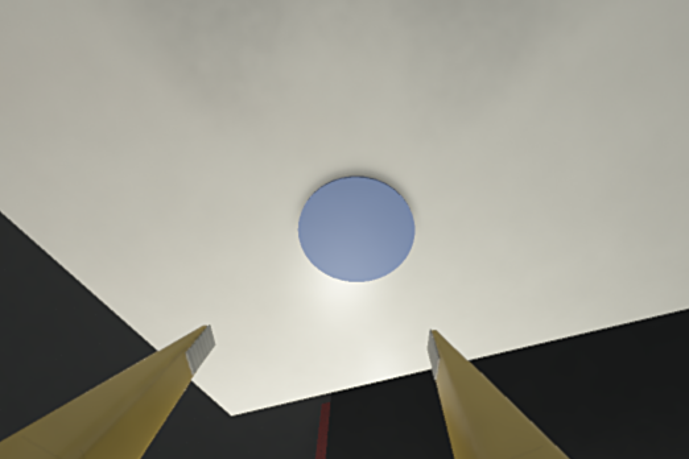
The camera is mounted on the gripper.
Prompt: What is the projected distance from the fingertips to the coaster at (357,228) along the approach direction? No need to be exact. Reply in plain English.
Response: Still 11 cm.

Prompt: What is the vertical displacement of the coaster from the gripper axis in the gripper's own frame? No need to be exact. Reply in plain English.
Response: 2 cm up.

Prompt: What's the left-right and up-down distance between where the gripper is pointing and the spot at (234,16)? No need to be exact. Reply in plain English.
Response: Slide 5 cm to the left and 15 cm up.

